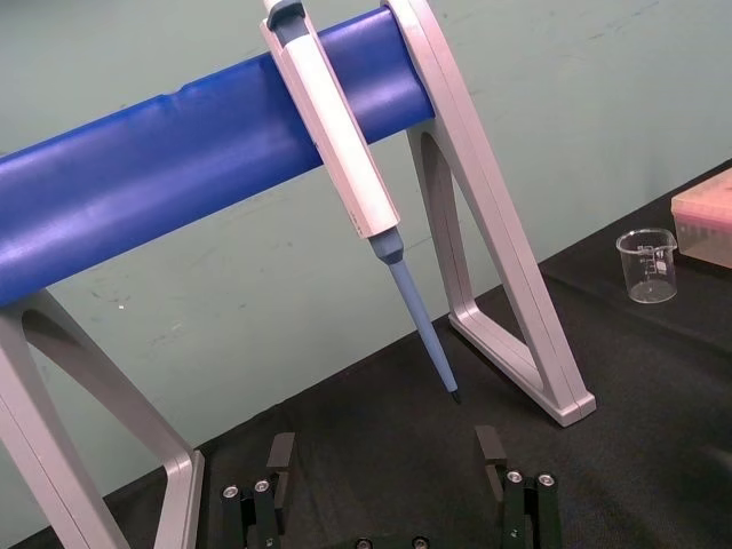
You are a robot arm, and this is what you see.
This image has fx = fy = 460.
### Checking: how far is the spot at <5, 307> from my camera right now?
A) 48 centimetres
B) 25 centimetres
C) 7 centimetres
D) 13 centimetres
B

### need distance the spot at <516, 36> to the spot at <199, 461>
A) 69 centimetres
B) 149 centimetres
A

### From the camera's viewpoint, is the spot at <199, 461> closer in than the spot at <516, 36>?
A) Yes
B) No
A

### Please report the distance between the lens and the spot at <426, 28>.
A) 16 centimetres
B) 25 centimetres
B

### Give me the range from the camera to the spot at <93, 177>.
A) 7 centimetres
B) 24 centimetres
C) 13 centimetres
B

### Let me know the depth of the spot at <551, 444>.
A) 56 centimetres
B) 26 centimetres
B

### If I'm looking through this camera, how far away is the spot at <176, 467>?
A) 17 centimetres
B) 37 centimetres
B

